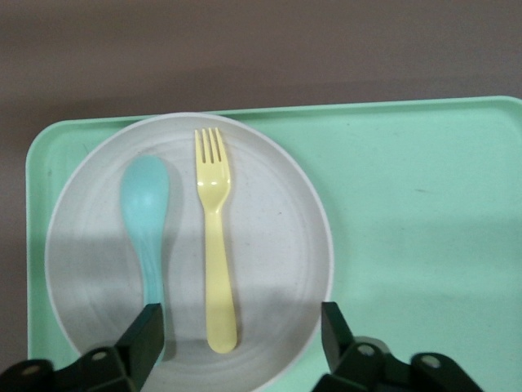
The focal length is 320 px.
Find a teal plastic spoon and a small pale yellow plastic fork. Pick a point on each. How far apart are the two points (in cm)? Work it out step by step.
Teal plastic spoon: at (148, 221), depth ≈ 21.4 cm
Small pale yellow plastic fork: at (214, 237), depth ≈ 22.3 cm
Gap in the image plane ≈ 4.5 cm
Depth gap = 22.3 - 21.4 = 0.9 cm
Total distance = sqrt(gap in the image plane^2 + depth gap^2) = sqrt(4.5^2 + 0.9^2) = 4.6 cm
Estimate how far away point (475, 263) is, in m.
0.220
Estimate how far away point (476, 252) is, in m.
0.220
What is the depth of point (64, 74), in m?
0.248
